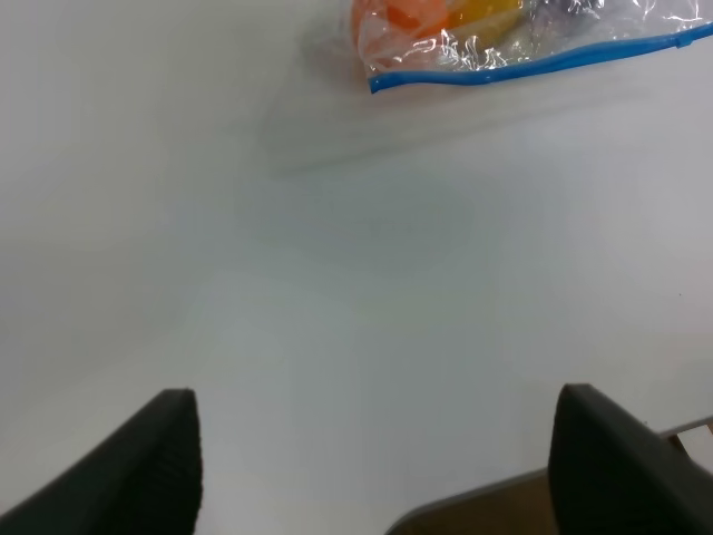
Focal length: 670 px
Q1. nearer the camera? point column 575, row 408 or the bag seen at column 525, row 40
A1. point column 575, row 408

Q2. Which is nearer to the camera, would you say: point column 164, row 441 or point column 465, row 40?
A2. point column 164, row 441

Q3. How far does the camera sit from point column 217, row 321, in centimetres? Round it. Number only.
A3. 42

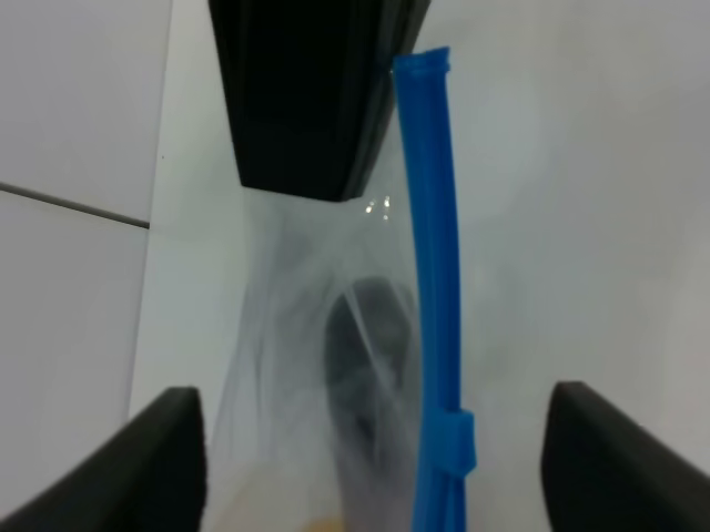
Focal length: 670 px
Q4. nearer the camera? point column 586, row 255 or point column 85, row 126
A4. point column 586, row 255

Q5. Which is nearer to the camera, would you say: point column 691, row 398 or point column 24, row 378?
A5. point column 691, row 398

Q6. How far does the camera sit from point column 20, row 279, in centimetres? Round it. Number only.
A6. 42

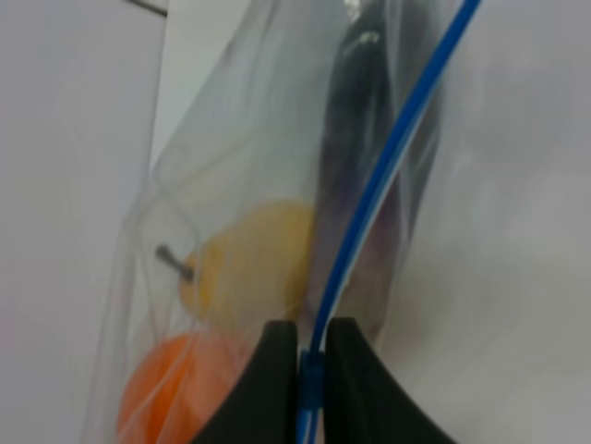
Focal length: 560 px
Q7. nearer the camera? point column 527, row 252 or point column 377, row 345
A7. point column 527, row 252

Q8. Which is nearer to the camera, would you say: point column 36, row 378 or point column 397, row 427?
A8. point column 397, row 427

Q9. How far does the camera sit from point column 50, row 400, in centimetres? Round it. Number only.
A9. 38

